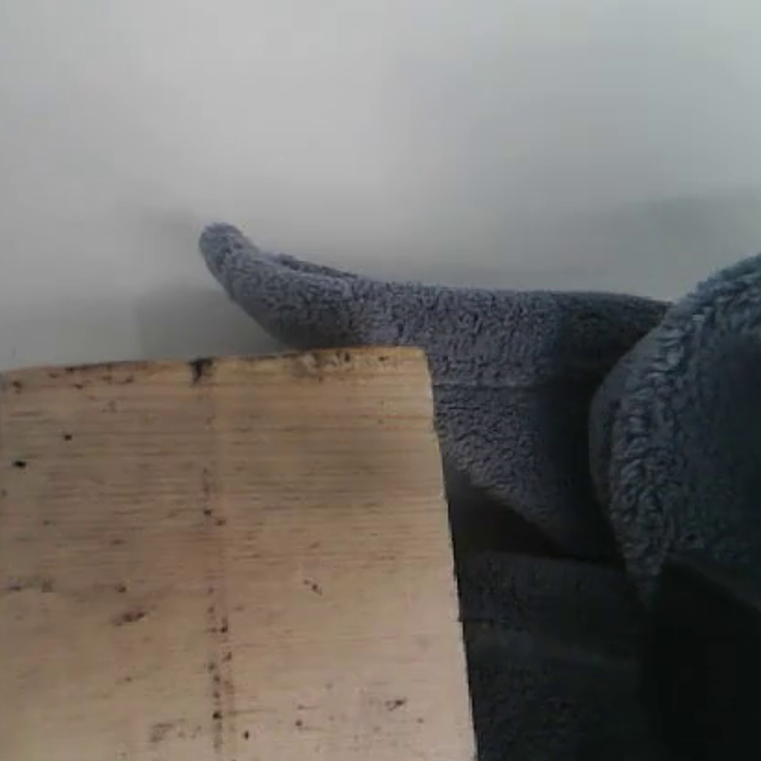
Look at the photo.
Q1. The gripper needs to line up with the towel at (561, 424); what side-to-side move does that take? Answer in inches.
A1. Around 2.6 inches right.

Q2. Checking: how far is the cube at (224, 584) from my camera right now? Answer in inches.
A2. About 6.1 inches.

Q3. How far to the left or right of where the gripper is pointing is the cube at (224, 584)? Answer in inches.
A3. 0.3 inches left.

